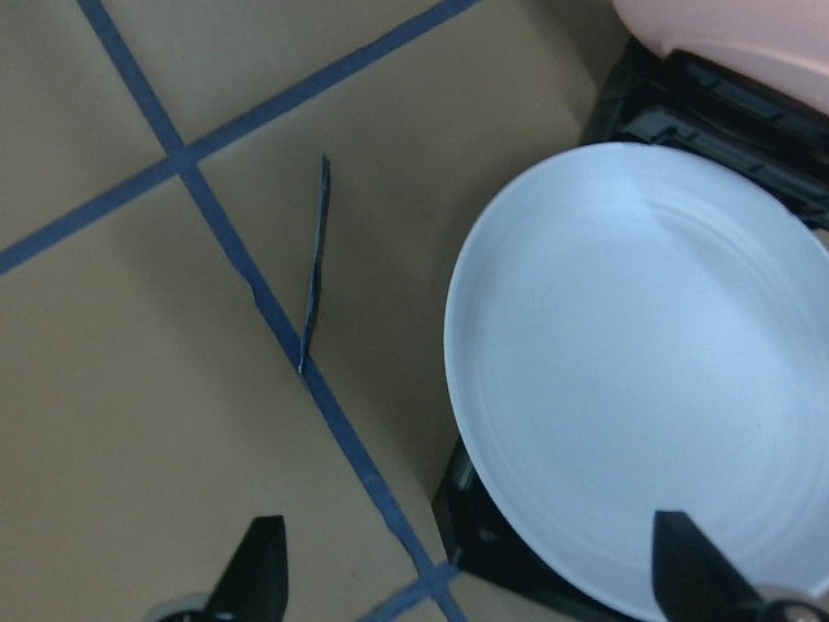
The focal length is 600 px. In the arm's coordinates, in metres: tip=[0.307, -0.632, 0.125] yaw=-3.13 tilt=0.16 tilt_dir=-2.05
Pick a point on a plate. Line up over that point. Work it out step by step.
Plate: at (637, 327)
Where the gripper would land: (424, 443)
Gap right in the picture ≈ 0.102 m
Gap up in the picture ≈ 0.054 m
Picture right, in the arm's axes = (cos(yaw), sin(yaw)) = (cos(-3.13), sin(-3.13)) = (-1.000, -0.012)
Picture up, in the arm's axes = (-sin(yaw), cos(yaw)) = (0.012, -1.000)
Move = gap right × picture right + gap up × picture up = 0.102 × (-1.000, -0.012) + 0.054 × (0.012, -1.000) = (-0.101, -0.055) m
New position = tip + move = (0.307, -0.632) + (-0.101, -0.055) = (0.206, -0.687) m
Length of the move = √((-0.101)² + (-0.055)²) = 0.115 m
Lined up before the move (within 0.02 m)? 0.115 ≥ 0.02, so no
